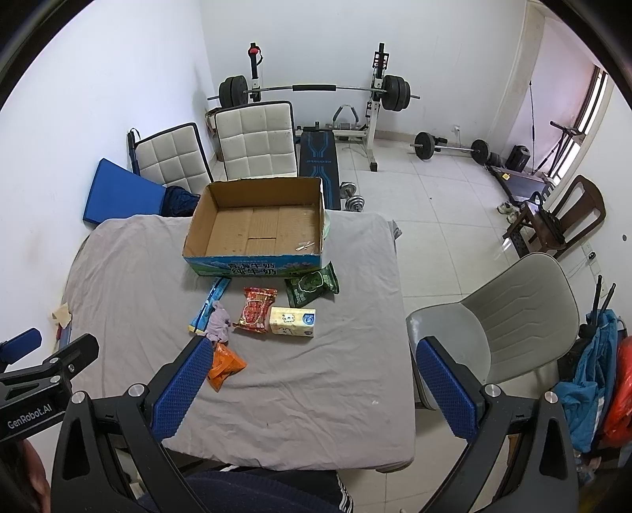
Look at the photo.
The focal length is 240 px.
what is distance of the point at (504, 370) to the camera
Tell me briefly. Maybe 0.658 m.
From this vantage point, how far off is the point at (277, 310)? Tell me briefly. Depth: 0.544 m.
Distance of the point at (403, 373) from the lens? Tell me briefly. 0.497 m or so.
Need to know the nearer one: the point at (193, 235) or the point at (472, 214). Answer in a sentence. The point at (193, 235) is nearer the lens.
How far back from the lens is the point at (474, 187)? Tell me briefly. Roughly 1.922 m.
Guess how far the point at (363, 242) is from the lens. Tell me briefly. Estimated at 0.675 m.
